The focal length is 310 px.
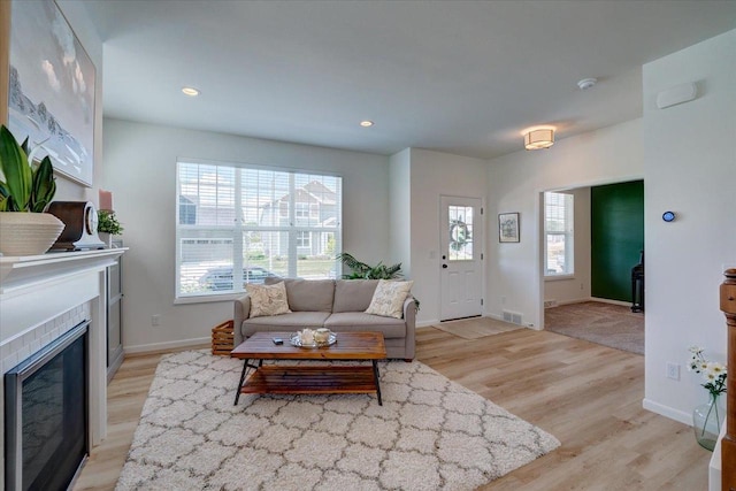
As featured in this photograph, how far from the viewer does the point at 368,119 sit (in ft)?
11.9

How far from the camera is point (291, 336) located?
2.87 m

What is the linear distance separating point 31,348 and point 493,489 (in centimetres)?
224

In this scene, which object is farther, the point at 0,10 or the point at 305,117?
the point at 305,117

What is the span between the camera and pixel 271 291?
3.67 meters

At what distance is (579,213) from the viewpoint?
668 centimetres

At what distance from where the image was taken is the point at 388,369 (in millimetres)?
3166

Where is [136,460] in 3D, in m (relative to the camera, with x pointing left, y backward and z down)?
(1.36, -1.84, 1.26)

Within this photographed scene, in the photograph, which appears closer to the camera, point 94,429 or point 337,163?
point 94,429

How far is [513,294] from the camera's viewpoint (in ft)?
16.3

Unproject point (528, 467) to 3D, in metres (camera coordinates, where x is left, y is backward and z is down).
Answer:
(-0.93, -1.81, 1.28)

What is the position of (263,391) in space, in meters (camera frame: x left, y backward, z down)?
(0.81, -2.44, 1.14)

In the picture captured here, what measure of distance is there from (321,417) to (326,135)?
11.0 feet

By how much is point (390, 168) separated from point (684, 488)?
15.2ft

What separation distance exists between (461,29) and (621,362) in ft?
12.0

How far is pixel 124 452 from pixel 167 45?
2.75 meters

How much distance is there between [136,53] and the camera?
2359 mm

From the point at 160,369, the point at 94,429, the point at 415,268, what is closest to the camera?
the point at 94,429

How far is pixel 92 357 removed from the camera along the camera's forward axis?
196cm

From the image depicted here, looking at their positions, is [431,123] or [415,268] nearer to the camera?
[431,123]

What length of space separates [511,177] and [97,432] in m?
5.54

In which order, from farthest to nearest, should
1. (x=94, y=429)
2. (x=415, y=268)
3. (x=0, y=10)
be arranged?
(x=415, y=268), (x=94, y=429), (x=0, y=10)

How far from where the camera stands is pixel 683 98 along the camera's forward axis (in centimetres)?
228
